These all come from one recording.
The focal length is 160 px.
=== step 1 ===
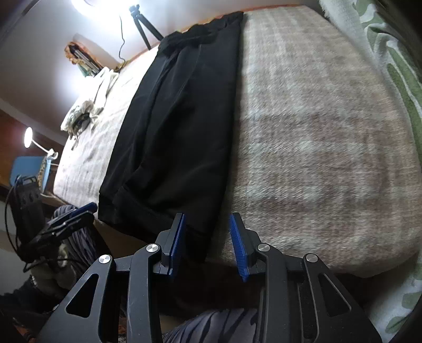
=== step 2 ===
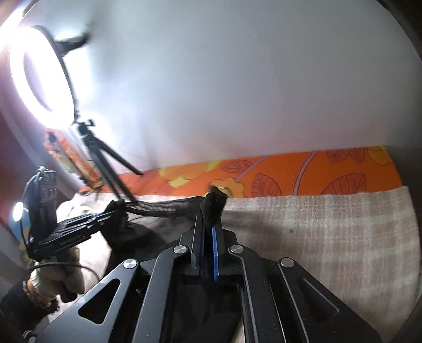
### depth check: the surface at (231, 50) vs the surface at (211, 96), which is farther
The surface at (211, 96)

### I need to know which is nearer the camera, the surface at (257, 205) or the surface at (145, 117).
The surface at (257, 205)

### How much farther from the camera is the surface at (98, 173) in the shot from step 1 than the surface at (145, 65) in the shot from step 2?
0.071 m

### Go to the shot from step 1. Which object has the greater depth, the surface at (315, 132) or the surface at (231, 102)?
The surface at (231, 102)

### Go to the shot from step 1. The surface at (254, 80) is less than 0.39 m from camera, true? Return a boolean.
True

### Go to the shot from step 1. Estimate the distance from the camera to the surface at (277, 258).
Approximately 0.064 m

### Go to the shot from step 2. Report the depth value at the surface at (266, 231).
Approximately 0.160 m

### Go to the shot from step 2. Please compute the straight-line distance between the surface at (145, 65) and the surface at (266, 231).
Approximately 0.271 m

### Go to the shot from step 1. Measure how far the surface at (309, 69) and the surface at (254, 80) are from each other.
Approximately 0.072 m

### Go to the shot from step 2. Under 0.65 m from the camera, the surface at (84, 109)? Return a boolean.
True

